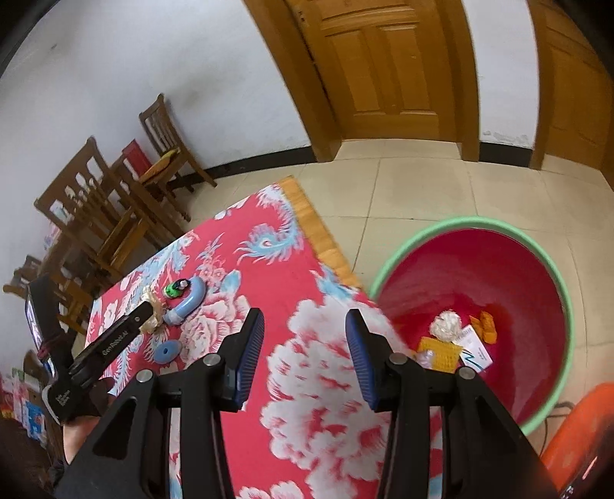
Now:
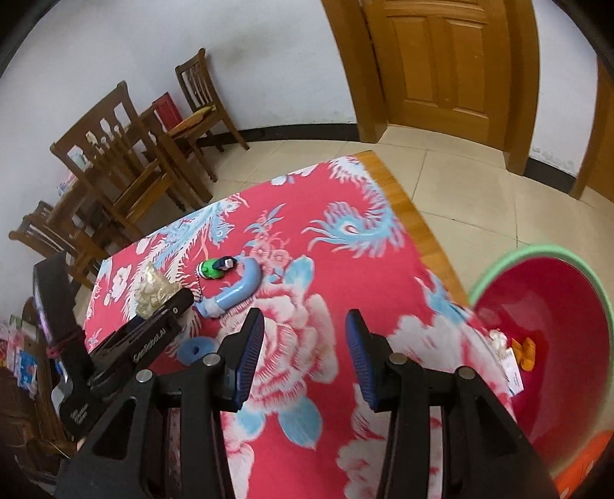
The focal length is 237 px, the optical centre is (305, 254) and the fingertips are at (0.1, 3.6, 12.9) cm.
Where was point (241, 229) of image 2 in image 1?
[194, 257]
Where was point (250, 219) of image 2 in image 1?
[200, 249]
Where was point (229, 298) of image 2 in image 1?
[184, 309]
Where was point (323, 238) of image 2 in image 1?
[248, 254]
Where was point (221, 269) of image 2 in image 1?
[178, 289]
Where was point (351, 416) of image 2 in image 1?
[267, 382]
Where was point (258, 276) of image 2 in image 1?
[204, 290]
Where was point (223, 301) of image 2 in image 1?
[180, 311]
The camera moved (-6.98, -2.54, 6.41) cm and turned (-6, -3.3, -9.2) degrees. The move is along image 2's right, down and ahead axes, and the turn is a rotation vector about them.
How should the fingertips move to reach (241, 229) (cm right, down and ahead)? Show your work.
Same point in image 1: (194, 257)
Lens distortion: too large to triangulate
Depth by eye ~ 27.7 cm
Right of the camera = (x - centre x) * depth / focal length = (241 - 305) * 27.7 / 237 = -7.5 cm
Down from the camera = (y - centre y) * depth / focal length = (229 - 254) * 27.7 / 237 = -2.9 cm
From the fingertips = (right, down, depth) - fingertips = (-7.5, -2.9, 27.7) - (0.1, 3.6, 12.9) = (-7.6, -6.5, 14.8) cm
Between the fingers? no
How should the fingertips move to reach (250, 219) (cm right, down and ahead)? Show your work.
Same point in image 1: (200, 249)
Lens distortion: too large to triangulate
Depth by eye ~ 28.3 cm
Right of the camera ~ -6.7 cm
Down from the camera ~ -4.3 cm
From the fingertips = (right, down, depth) - fingertips = (-6.7, -4.3, 28.3) - (0.1, 3.6, 12.9) = (-6.8, -7.9, 15.4) cm
Between the fingers? no
